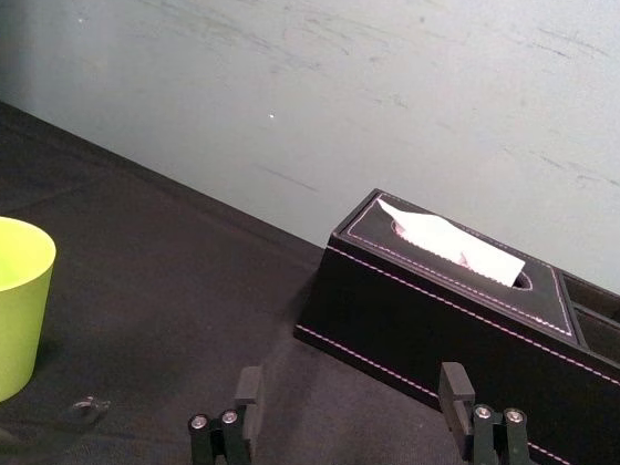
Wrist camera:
Operator: Depth to point (x=165, y=228), please. Measure in millimetres.
Robot: 416 mm
Operator: Depth to point (x=429, y=445), please. Measure in millimetres.
Robot: 284 mm
Operator: Depth to point (x=279, y=224), please. Measure in millimetres.
Robot: 785 mm
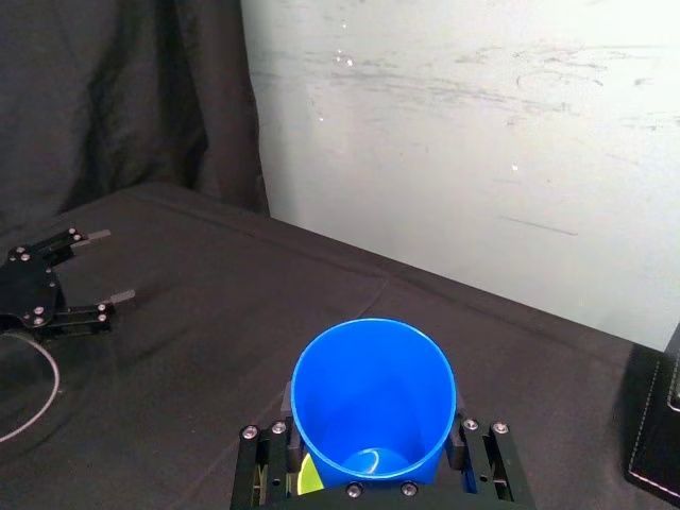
Operator: Depth to point (x=74, y=237), please. Measure in millimetres.
Robot: 372 mm
Operator: Depth to point (x=611, y=220), please. Measure in millimetres.
Robot: 598 mm
Operator: Depth to point (x=156, y=182), please. Measure in millimetres.
Robot: 813 mm
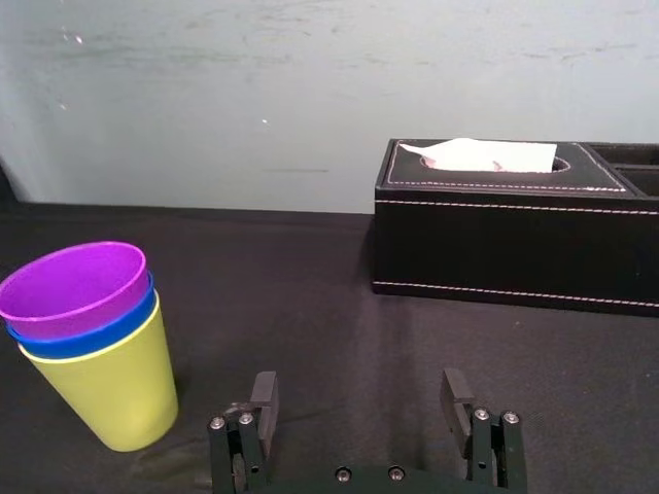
Operator: Depth to point (x=259, y=174), please. Measure in millimetres.
Robot: 755 mm
Operator: Depth to point (x=588, y=42), please. Measure in millimetres.
Robot: 554 mm
Operator: Depth to point (x=405, y=408), please. Measure in millimetres.
Robot: 244 mm
